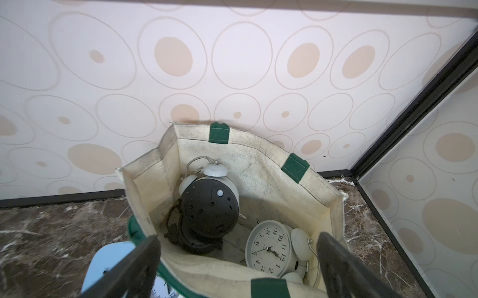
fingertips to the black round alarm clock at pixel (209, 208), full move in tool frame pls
Shift 2.3 inches to the left, 6.4 inches down and 7.3 inches forward.
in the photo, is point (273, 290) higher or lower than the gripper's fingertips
Point (273, 290) is lower in the photo.
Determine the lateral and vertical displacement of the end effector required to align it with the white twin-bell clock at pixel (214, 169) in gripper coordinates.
Aligning the claw with the white twin-bell clock at pixel (214, 169) in the end effector's frame takes 2.0 inches to the left and 3.9 inches down.
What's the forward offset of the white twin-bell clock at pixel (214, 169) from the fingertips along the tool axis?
8.6 inches.
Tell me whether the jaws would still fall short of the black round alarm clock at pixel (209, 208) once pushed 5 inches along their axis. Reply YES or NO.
YES
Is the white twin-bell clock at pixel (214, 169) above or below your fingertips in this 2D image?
In the 2D image, the white twin-bell clock at pixel (214, 169) is above the fingertips.
